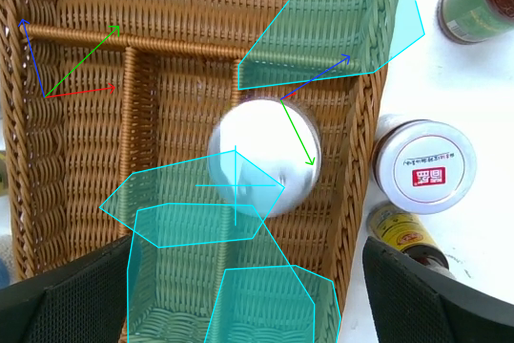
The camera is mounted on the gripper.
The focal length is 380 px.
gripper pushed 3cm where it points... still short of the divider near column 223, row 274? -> yes
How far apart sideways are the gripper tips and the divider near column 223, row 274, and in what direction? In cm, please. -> 3.0cm to the left
